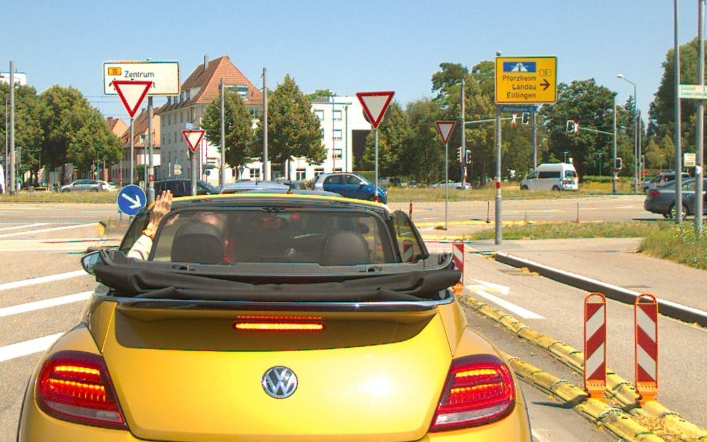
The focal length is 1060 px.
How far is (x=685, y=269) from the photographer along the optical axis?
56.7ft

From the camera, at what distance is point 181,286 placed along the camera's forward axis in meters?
3.62

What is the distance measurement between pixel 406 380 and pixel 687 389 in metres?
5.25

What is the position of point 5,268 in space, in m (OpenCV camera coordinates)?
(-6.11, 0.81, 18.28)

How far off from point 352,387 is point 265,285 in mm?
565

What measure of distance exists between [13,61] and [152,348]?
69.4 meters

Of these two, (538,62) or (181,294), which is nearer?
(181,294)

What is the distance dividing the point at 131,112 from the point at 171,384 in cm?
1824

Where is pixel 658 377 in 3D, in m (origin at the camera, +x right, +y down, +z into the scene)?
(2.35, 1.14, 8.38)

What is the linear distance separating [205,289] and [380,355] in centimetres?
65

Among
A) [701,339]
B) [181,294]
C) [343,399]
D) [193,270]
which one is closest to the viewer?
[343,399]

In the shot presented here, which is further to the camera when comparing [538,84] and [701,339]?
[538,84]

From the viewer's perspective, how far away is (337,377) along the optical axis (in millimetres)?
3338

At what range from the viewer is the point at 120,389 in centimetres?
330

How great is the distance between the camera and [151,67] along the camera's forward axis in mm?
25072

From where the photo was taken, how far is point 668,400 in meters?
7.80

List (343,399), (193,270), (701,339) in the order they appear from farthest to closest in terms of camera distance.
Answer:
(701,339) → (193,270) → (343,399)

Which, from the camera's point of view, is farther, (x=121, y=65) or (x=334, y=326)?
(x=121, y=65)

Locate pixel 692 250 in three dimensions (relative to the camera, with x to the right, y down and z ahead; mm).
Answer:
(5820, 472, 18706)

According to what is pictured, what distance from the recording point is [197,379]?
334 centimetres

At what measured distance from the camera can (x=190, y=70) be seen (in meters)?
25.3

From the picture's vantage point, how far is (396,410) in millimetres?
3262

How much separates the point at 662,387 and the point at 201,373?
5623mm
